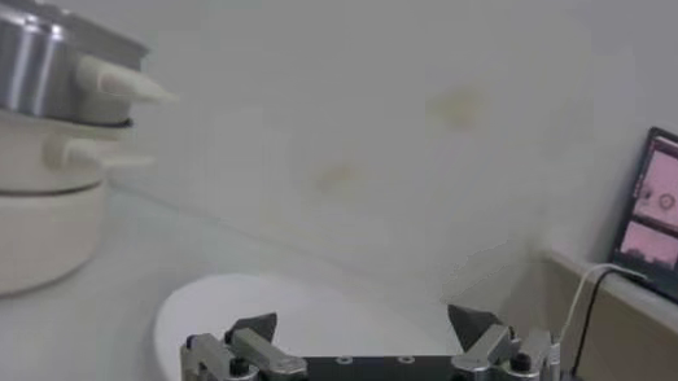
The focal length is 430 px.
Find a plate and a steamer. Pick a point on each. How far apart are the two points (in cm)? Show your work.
Plate: pixel (296, 323), depth ≈ 46.4 cm
Steamer: pixel (17, 141), depth ≈ 28.8 cm
Gap in the image plane ≈ 23.8 cm
Depth gap = 46.4 - 28.8 = 17.6 cm
Distance = √(gap in the image plane² + depth gap²) = √(23.8² + 17.6²) = 29.6 cm
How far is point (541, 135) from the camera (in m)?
0.730
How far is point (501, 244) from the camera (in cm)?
76.1
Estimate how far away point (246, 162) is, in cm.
69.9
